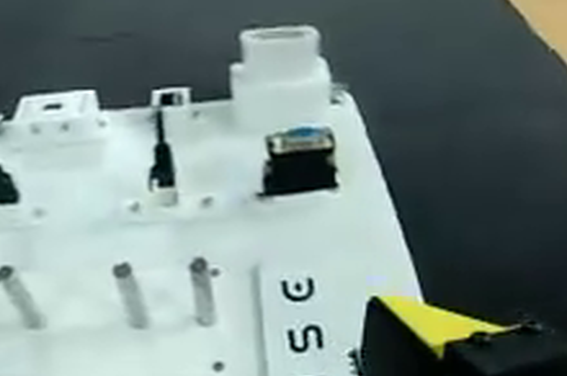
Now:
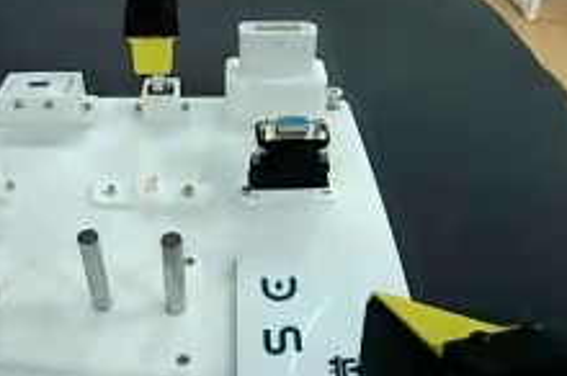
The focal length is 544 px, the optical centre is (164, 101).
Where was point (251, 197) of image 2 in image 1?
[266, 202]
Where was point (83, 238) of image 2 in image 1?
[118, 270]
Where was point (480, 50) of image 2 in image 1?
[476, 26]
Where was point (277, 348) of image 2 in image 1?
[301, 346]
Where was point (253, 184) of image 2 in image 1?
[268, 191]
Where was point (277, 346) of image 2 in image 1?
[300, 344]
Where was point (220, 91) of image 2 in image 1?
[227, 94]
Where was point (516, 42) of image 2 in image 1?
[513, 15]
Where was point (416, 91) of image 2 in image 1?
[416, 77]
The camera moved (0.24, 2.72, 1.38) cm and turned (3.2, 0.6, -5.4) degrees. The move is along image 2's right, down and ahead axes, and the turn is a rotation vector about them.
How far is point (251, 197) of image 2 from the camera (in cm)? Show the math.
Match in image 1: (266, 202)
Lens distortion: small
Without the rotation = (266, 202) rotated by (-3.2, -0.6, 5.4) degrees = (250, 243)
Parallax in y = 243 - 197 = 46 px
Pixels from centre = 243 - 101 = 142 px
Depth = (focal length * move down - pixels from centre * move ahead) / parallax = (544 * 2.72 - 142 * 1.38) / 46 = (1479.68 - 195.96) / 46 = 1283.72 / 46 = 27.9 cm
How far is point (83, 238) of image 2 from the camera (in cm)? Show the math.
Match in image 1: (118, 270)
Lens distortion: too large to triangulate
Estimated depth ~ 19.3 cm
